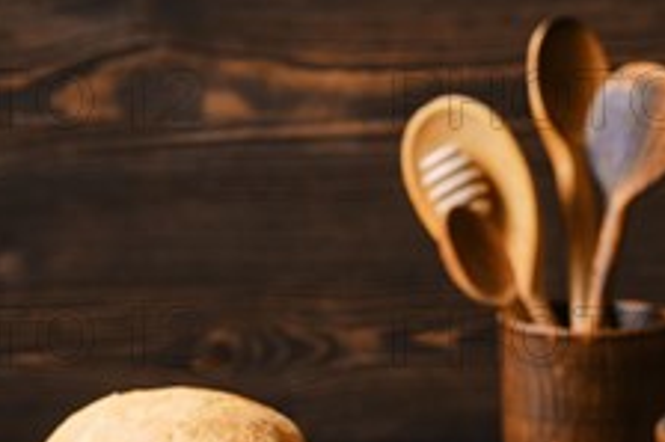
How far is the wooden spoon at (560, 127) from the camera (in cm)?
168.1
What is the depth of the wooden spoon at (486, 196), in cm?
168.4
